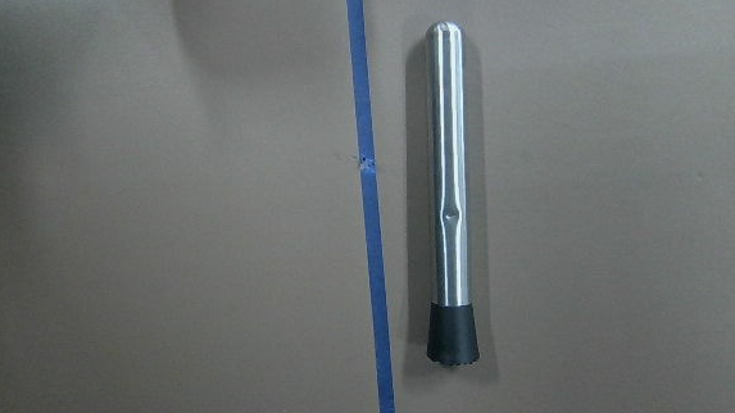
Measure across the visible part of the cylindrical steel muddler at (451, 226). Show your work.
Physical span ≈ 20.5 cm
Edges: (451, 23), (452, 364)
Span in pixels = √((452 − 451)² + (364 − 23)²) = 341 px
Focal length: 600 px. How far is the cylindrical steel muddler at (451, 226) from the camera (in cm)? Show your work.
Distance = focal length × physical span ÷ span in pixels = 600 × 20.5 ÷ 341 = 36.1 cm
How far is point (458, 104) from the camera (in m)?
0.361
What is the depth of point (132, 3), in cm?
38.3
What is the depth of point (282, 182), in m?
0.384
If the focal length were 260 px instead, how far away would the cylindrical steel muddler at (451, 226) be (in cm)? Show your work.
Distance = focal length × physical span ÷ span in pixels = 260 × 20.5 ÷ 341 = 15.6 cm
